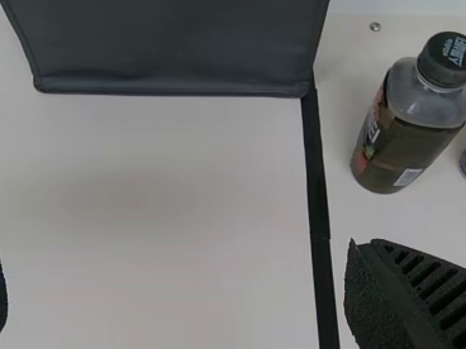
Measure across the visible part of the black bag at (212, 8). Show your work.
Real size: about 29.3 cm
Edges: (4, 8), (326, 8)
Apparent size = 326 - 4 = 322 px
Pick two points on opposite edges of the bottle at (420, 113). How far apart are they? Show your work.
Real size: about 6.8 cm
Edges: (378, 94), (457, 131)
Apparent size = sqrt((457 - 378)^2 + (131 - 94)^2) = 87 px
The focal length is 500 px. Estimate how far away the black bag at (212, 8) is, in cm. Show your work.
Depth = focal length * real size / apparent size = 500 * 29.3 / 322 = 45.5 cm
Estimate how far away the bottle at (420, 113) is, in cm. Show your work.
Depth = focal length * real size / apparent size = 500 * 6.8 / 87 = 39.1 cm
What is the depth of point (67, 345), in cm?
42.7
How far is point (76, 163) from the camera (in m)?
0.504
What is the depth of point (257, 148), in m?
0.516
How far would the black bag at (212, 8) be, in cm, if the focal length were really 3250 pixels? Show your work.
Depth = focal length * real size / apparent size = 3250 * 29.3 / 322 = 295.7 cm
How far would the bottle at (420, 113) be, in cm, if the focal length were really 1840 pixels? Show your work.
Depth = focal length * real size / apparent size = 1840 * 6.8 / 87 = 143.8 cm
